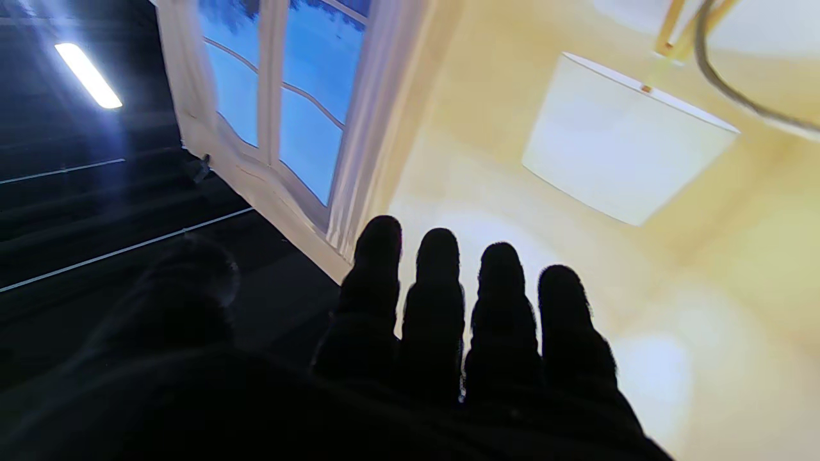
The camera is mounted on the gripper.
- the lamp shade @ x=615, y=142 span across: 22.2 centimetres
- the lamp shade @ x=615, y=142 depth estimate: 48.5 centimetres
